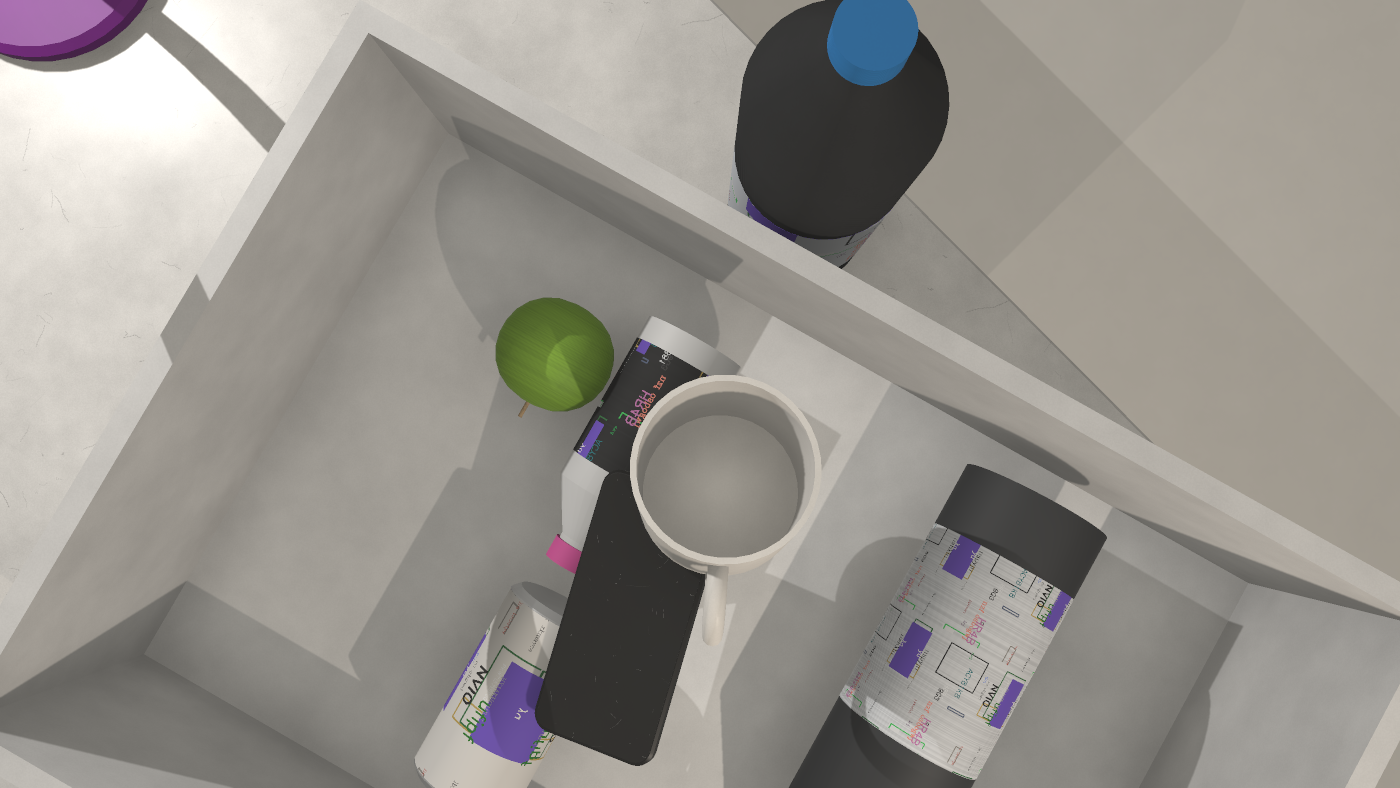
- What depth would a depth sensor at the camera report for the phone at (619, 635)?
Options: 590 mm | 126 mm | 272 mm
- 590 mm
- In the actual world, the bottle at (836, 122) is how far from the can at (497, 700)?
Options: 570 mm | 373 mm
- 373 mm
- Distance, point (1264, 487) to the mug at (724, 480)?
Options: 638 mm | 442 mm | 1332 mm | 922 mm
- 1332 mm
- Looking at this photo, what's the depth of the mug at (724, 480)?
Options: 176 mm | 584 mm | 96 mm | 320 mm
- 584 mm
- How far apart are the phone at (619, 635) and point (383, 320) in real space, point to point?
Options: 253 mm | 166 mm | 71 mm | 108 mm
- 253 mm
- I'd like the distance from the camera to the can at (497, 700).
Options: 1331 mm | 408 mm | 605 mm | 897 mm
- 605 mm
